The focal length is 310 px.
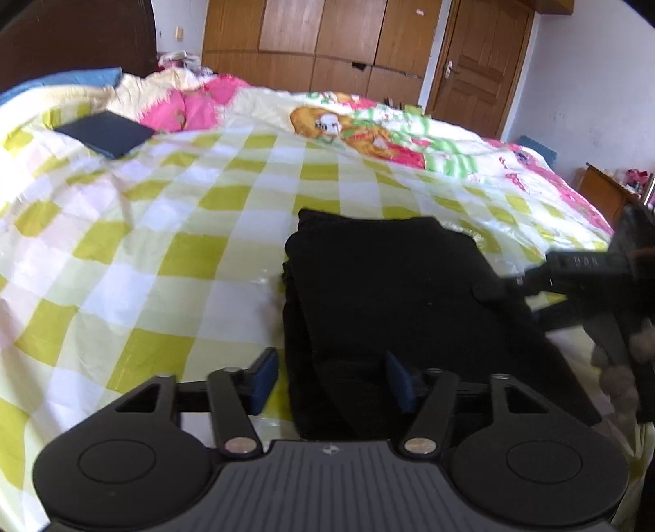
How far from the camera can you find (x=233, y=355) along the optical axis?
0.188 metres

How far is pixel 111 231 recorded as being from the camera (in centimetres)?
24.2

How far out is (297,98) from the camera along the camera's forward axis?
0.885m

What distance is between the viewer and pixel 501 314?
18.5 cm

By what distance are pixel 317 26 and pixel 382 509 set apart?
92.78 inches

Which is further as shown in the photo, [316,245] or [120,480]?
[316,245]

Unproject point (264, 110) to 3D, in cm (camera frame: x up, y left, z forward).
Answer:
(47.3, 17.5, 72.1)

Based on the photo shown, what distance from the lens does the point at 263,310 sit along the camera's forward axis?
219 mm

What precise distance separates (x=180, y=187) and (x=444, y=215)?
0.340 metres

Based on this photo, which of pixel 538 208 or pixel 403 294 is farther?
pixel 538 208

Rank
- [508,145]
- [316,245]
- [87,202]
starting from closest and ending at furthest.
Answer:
[316,245]
[87,202]
[508,145]

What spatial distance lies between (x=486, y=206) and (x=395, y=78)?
75.55 inches

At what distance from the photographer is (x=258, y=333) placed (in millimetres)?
204

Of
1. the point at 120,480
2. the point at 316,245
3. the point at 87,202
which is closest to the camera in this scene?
the point at 120,480

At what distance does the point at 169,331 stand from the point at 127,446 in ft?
0.514

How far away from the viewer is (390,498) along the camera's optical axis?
0.045 metres

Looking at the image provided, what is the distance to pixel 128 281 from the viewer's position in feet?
0.698

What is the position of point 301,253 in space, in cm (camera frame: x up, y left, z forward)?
(2.1, 1.9, 20.9)

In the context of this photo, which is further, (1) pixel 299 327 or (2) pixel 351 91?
(2) pixel 351 91

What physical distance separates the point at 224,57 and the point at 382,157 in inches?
76.68

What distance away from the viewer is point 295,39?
5.264 feet

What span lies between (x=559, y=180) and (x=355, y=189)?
1.149m

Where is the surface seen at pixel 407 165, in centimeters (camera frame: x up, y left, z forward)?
(24.4, -16.1, 57.6)
